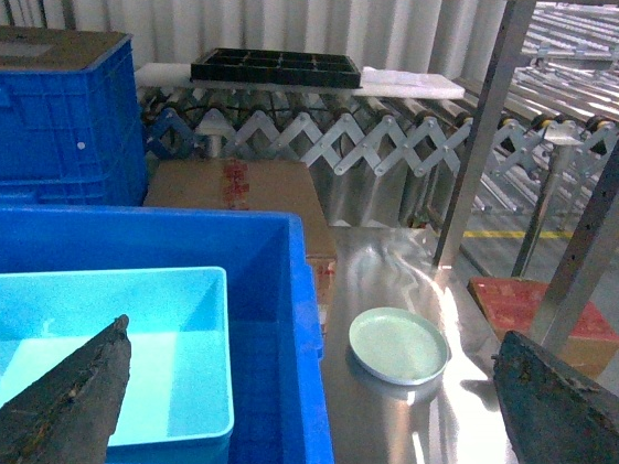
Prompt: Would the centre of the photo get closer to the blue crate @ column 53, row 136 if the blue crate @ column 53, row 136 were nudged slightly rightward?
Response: yes

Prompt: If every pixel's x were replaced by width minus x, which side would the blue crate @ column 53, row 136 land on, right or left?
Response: right

